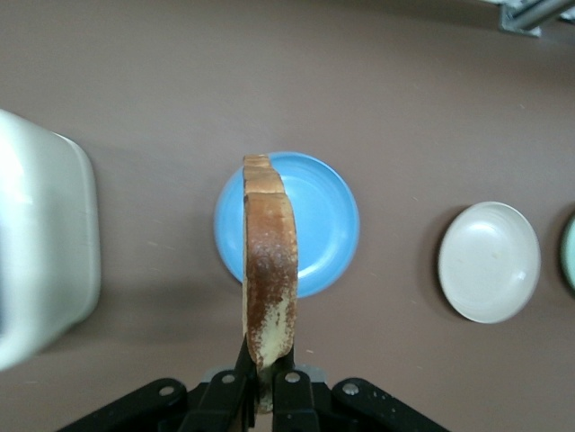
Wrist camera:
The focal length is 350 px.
Say whether the blue plate at pixel (x=322, y=216) sits closer to the lens than the beige plate at pixel (x=490, y=262) does. Return a boolean.
True

How far away does the spot at (x=365, y=412) sit from the point where this was shot (centimetres)? No need to be exact.
10

Tell me the distance from the viewpoint to the spot at (x=178, y=159). I need it in centimetres. No need to be exact.
46

What is the direct line distance between the beige plate at pixel (x=490, y=262) and the spot at (x=22, y=31) (centimetres)? No need to be exact.
73

camera to the spot at (x=22, y=31) distance pls
I need it in centimetres. No need to be exact.
41

depth from camera for the spot at (x=189, y=345)
I need it in centimetres. No need to be exact.
47

